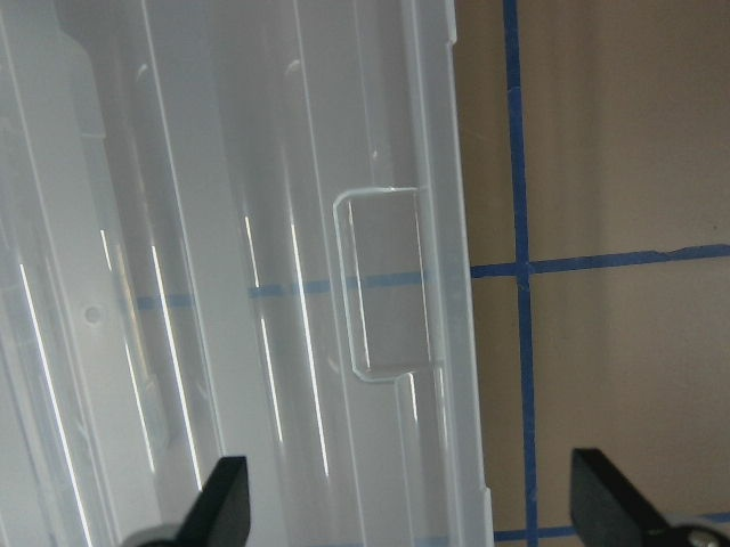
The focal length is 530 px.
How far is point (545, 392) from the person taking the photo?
435 mm

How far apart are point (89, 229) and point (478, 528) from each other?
0.990ft

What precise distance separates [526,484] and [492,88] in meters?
0.326

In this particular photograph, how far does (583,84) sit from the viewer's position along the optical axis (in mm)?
385

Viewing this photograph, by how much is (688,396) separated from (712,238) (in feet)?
0.427

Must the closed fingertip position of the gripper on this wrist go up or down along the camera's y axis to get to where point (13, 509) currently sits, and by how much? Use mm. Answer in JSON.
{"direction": "down", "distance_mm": 117}

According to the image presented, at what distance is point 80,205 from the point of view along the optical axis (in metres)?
0.354

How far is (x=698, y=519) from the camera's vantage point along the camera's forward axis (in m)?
0.457

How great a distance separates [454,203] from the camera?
213 millimetres

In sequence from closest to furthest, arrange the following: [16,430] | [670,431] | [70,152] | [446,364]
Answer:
[446,364] < [70,152] < [16,430] < [670,431]

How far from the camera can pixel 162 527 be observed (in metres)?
0.404

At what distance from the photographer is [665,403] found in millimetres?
435

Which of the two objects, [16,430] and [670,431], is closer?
[16,430]

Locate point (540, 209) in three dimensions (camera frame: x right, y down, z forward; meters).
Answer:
(0.132, -0.049, 0.404)

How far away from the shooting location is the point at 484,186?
402 mm

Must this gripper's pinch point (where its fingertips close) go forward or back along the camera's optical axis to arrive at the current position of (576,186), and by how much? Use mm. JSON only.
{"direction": "forward", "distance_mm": 240}

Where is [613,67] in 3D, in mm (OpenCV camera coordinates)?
(178, -149, 382)

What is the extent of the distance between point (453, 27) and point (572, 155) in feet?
0.764

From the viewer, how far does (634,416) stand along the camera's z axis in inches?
17.25

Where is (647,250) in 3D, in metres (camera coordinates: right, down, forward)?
(0.216, -0.018, 0.410)

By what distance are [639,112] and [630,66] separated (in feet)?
0.109

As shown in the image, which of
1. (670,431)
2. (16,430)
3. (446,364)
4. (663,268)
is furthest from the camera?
(670,431)

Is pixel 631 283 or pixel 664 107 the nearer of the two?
pixel 664 107

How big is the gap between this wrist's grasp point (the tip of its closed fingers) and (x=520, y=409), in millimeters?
306

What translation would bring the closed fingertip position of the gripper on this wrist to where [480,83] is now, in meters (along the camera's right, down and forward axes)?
(0.071, -0.196, 0.227)

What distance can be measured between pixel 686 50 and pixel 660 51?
18mm

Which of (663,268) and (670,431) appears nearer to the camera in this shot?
(663,268)
